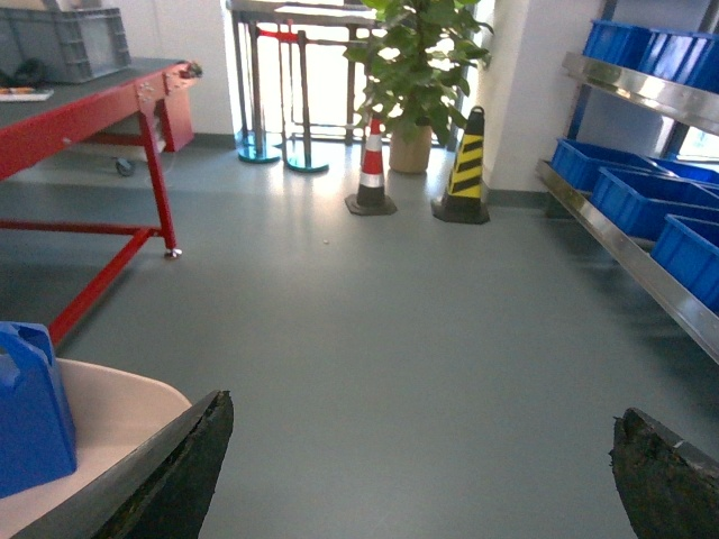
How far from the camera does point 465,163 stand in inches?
101.30

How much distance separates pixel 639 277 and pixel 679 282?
0.179 m

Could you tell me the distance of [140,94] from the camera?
67.97 inches

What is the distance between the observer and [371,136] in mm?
2494

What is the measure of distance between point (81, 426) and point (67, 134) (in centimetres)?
138.6

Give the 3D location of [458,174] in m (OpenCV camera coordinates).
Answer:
(0.525, -0.600, 2.606)

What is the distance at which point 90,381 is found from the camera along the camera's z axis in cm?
26.3

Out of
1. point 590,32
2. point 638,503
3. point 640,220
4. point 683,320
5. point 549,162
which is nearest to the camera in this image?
point 638,503

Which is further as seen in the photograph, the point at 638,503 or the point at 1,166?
the point at 1,166

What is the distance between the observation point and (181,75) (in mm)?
2081

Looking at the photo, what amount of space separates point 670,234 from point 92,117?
2013 mm

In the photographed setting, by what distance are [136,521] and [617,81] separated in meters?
2.289

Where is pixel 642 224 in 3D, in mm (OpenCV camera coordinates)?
(1088, -216, 1782)

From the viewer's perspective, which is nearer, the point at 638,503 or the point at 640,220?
the point at 638,503

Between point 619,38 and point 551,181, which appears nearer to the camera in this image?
point 619,38

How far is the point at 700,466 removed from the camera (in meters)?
0.075

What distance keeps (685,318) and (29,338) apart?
1729 millimetres

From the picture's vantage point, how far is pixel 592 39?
6.949 ft

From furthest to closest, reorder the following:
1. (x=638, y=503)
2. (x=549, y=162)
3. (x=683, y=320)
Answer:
(x=549, y=162) → (x=683, y=320) → (x=638, y=503)

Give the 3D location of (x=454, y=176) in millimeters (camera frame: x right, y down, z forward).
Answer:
(501, -589, 2617)

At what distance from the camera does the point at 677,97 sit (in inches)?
60.81

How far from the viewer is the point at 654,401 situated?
1561 mm

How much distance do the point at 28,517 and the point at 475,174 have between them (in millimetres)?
2603
